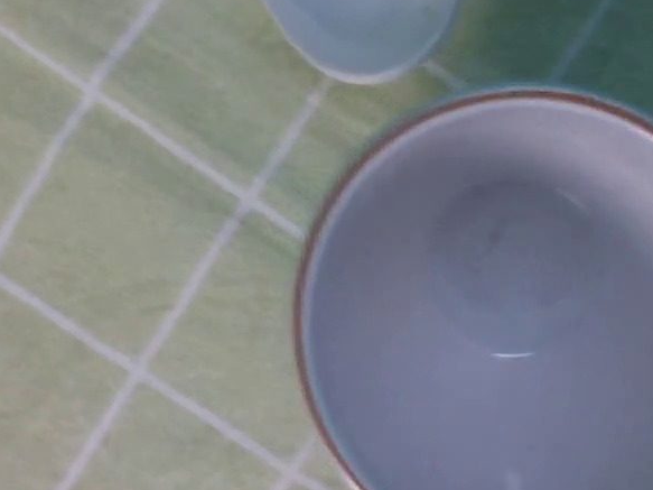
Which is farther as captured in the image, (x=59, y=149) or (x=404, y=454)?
(x=59, y=149)

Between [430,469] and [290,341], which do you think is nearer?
[430,469]

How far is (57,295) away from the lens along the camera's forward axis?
226mm

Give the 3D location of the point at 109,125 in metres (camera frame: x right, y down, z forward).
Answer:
(-0.045, -0.025, 0.220)

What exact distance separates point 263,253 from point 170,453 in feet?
0.156

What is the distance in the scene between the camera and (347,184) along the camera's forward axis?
0.142 metres

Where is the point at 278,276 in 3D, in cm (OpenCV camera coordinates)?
(-1.0, 0.7, 21.7)

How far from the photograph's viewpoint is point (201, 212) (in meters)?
0.219

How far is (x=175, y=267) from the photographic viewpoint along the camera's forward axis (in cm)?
22.1

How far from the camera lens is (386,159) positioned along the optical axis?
0.143 metres

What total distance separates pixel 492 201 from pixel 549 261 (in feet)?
0.057

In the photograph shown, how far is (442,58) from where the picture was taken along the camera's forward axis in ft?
0.683

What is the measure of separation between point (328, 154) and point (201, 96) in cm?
2.9

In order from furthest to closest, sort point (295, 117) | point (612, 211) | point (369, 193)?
point (295, 117)
point (612, 211)
point (369, 193)

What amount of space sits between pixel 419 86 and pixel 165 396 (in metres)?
0.085

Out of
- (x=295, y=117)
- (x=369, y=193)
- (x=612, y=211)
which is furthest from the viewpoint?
(x=295, y=117)

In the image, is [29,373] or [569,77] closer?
[569,77]

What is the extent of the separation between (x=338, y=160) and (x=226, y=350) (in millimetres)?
47

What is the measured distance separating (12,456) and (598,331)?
5.02 inches

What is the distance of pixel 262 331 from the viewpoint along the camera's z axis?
0.719 ft

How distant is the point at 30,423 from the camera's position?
0.230 meters

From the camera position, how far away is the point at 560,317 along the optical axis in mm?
207

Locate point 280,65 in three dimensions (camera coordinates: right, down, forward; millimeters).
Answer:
(-9, -37, 213)
